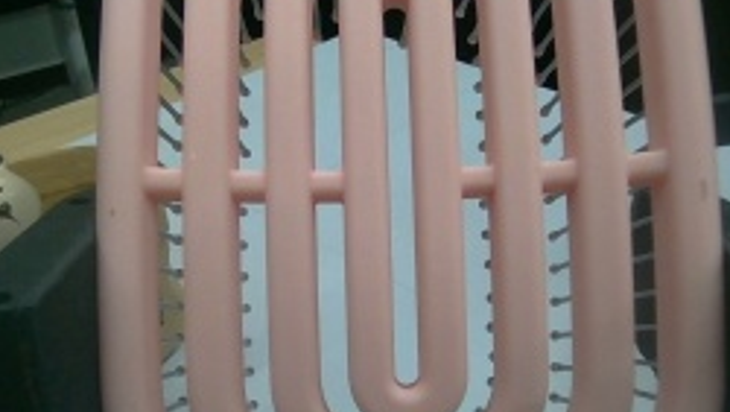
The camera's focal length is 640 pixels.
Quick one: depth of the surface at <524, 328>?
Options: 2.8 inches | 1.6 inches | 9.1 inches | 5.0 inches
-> 2.8 inches
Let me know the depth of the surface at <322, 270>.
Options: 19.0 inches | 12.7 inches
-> 12.7 inches
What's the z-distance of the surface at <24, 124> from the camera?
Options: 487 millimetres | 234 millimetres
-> 487 millimetres
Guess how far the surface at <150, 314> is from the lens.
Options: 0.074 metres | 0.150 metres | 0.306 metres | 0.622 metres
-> 0.074 metres
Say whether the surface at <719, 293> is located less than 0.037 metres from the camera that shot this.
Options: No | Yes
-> No
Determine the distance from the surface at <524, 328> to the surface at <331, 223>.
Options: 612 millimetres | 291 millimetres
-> 291 millimetres
